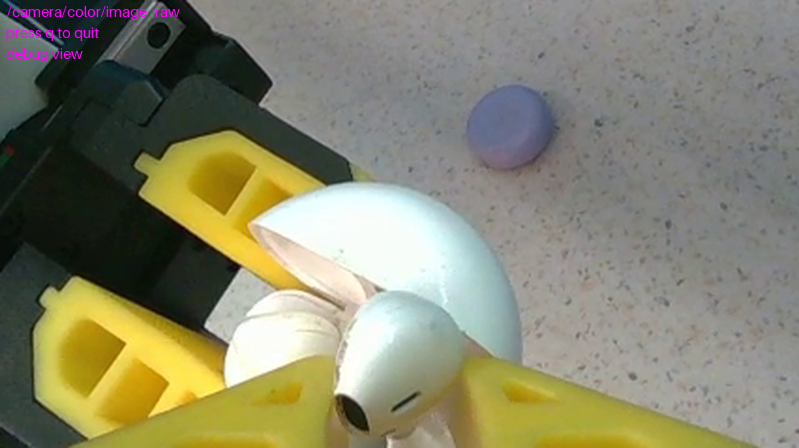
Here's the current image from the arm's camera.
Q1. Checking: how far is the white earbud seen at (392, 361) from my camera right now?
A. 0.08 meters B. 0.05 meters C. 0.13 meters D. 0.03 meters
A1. A. 0.08 meters

